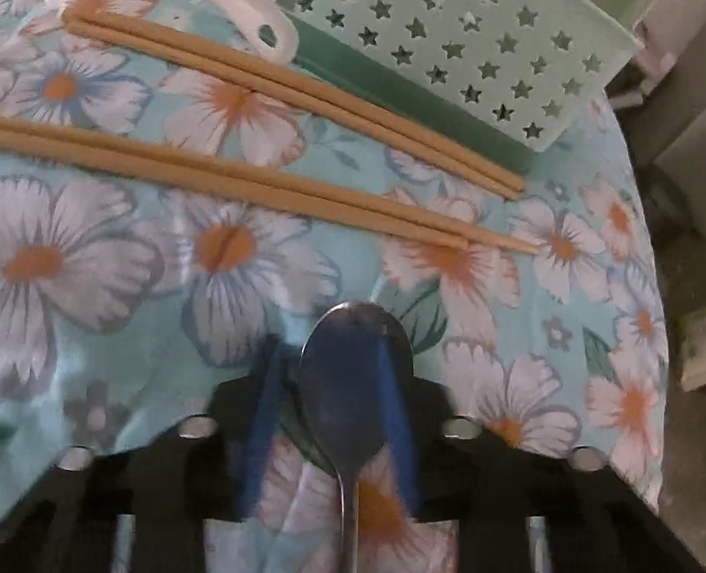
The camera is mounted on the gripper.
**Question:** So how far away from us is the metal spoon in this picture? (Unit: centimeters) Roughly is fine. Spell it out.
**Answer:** eleven centimetres

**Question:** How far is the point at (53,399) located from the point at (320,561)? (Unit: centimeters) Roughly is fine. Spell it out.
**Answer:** nine centimetres

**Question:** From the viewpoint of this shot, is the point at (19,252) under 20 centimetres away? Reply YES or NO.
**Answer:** YES

